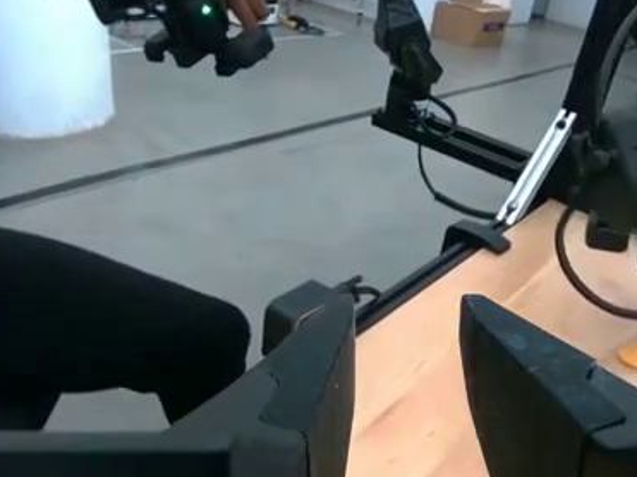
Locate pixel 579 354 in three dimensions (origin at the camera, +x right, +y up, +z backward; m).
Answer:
(0.037, -0.017, -0.077)

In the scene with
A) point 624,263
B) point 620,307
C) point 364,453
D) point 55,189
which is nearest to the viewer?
point 364,453

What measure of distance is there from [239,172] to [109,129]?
753 millimetres

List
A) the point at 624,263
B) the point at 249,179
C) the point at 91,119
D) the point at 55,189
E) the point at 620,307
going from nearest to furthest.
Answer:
the point at 620,307 < the point at 624,263 < the point at 55,189 < the point at 249,179 < the point at 91,119

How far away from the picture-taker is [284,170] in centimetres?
259.5

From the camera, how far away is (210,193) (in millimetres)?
2333

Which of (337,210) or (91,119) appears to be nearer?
(337,210)

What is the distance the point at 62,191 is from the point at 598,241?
85.89 inches

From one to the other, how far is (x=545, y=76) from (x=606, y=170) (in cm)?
489.3

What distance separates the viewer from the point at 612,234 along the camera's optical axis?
403mm

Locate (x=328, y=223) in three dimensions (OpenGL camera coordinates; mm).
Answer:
(46, 59, -2218)

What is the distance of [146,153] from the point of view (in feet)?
8.475

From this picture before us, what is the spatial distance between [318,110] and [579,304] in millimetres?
2984

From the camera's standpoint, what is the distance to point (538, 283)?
0.498 metres

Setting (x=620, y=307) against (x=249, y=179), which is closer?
(x=620, y=307)

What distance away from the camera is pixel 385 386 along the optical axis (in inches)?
14.77

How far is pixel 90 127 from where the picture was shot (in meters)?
2.728

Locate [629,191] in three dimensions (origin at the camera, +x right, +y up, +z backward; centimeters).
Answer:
(19.1, 2.9, -32.5)

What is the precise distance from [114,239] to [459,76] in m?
3.252

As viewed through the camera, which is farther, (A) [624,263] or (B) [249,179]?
(B) [249,179]

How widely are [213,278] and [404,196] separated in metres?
1.021

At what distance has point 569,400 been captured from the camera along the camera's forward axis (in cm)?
6.4

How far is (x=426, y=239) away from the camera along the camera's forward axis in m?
2.176
